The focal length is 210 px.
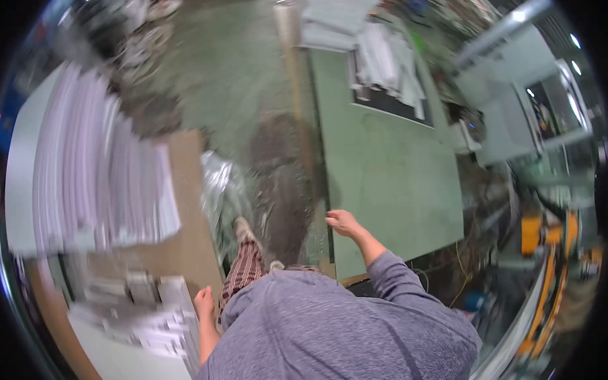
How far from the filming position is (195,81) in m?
1.068

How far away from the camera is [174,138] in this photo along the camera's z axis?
0.912 m

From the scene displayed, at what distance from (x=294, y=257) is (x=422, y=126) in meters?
1.227

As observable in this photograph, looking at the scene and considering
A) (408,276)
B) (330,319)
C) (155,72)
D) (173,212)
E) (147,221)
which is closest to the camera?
(330,319)

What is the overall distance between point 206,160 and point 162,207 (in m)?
0.322

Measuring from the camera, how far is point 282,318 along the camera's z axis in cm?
21.3

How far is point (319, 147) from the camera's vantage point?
1205mm

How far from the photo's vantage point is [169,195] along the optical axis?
0.815 meters

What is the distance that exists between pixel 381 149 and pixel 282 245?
794mm

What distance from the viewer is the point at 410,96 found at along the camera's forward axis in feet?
3.983

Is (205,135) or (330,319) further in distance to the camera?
(205,135)

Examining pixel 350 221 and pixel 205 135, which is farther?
pixel 205 135

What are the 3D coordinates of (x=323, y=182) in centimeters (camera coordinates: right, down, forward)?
(11.6, -4.4, 120.2)

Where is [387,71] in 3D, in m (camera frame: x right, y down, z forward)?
(0.565, -0.796, 1.129)

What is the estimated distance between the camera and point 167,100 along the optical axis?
987 mm

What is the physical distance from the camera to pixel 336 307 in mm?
218

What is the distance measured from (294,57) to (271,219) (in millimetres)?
1080

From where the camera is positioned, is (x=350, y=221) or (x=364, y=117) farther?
(x=364, y=117)

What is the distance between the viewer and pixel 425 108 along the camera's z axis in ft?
4.149

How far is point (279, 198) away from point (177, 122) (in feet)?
2.571

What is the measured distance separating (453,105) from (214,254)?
2.176m

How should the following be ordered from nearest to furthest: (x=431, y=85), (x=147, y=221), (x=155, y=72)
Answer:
1. (x=147, y=221)
2. (x=155, y=72)
3. (x=431, y=85)

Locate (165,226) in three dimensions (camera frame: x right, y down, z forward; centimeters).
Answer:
(-64.5, 17.0, 77.9)
